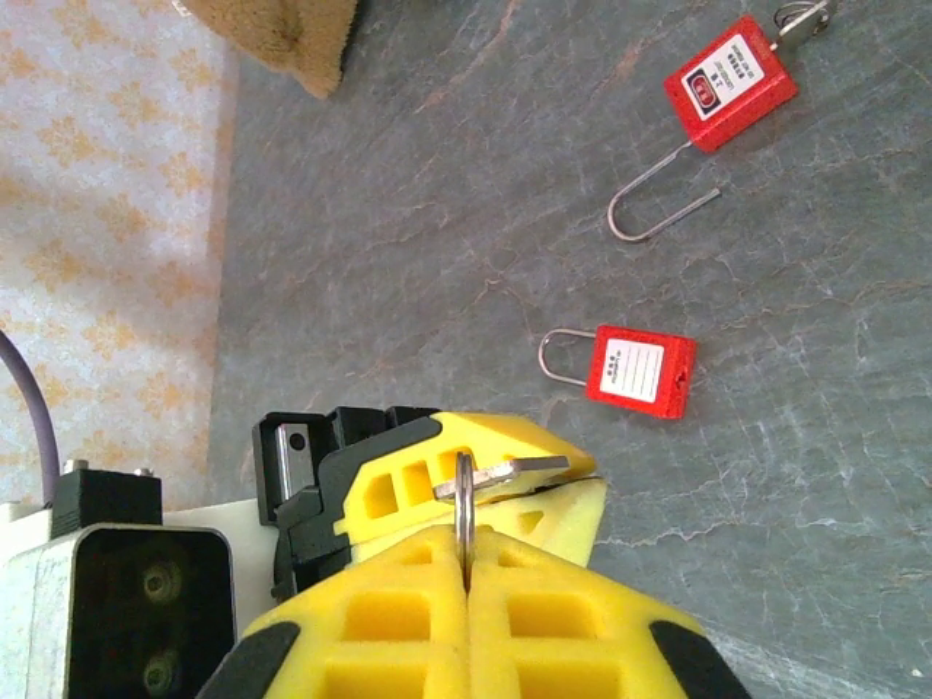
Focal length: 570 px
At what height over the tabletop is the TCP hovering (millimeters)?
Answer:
202 millimeters.
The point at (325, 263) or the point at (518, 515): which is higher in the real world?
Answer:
The point at (518, 515).
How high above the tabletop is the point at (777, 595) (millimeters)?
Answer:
0 millimeters.
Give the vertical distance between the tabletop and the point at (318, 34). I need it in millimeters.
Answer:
39 millimeters.
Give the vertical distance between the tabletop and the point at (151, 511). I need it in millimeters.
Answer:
226 millimeters.
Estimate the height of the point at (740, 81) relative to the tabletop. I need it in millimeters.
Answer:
20 millimeters.
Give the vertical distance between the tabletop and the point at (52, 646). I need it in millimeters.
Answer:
246 millimeters.
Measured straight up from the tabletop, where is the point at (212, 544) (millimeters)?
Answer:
213 millimeters.
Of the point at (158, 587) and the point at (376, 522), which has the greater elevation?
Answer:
The point at (158, 587).
